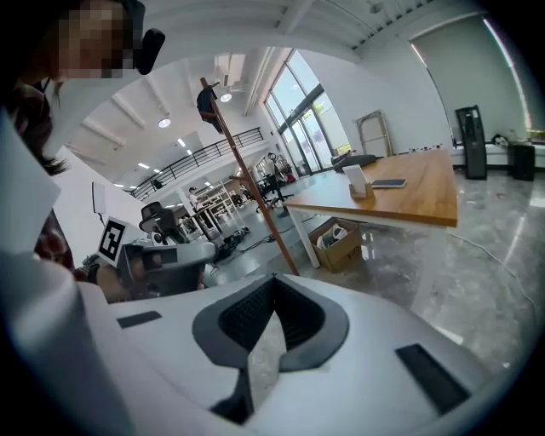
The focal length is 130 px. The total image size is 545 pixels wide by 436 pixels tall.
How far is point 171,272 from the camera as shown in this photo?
137 millimetres

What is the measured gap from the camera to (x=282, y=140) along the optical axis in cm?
582.8

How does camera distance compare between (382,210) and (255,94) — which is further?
(255,94)

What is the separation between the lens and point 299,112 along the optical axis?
13.708ft

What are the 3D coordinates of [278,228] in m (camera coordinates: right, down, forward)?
(0.041, 0.229, 1.859)

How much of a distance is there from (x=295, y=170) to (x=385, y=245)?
5.83 meters

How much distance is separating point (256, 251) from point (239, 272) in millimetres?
345

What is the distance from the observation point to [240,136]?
6133 millimetres

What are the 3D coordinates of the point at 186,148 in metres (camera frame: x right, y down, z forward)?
(-4.312, -3.143, 5.176)

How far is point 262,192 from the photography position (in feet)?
11.05

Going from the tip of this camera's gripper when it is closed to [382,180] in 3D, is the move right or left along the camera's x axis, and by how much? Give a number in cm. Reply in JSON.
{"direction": "right", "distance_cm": 53.5}

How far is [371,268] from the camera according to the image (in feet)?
2.97

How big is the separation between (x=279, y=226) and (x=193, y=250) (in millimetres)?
1766

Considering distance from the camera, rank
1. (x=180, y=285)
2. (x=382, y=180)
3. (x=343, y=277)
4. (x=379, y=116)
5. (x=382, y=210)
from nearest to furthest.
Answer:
(x=180, y=285), (x=382, y=210), (x=382, y=180), (x=343, y=277), (x=379, y=116)

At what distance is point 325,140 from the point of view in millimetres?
4020

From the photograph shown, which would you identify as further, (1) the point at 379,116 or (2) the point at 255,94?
(2) the point at 255,94

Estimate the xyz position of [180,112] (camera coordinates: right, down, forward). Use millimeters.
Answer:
(-4317, -4548, 4140)

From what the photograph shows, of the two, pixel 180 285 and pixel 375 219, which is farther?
pixel 375 219

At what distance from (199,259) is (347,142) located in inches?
181.24

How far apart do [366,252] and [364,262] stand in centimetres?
13.8

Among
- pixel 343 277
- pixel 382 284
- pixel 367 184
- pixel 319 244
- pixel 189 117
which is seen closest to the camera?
pixel 367 184

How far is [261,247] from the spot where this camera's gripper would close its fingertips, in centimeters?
148.7

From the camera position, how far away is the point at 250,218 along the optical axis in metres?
3.22

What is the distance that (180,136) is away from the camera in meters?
4.72

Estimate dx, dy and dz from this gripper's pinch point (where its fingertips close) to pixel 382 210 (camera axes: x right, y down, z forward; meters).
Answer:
(0.347, -0.060, 0.232)

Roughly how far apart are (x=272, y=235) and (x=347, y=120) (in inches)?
139.02

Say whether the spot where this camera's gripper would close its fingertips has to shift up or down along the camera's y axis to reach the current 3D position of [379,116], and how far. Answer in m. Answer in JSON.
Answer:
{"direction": "up", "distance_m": 2.185}
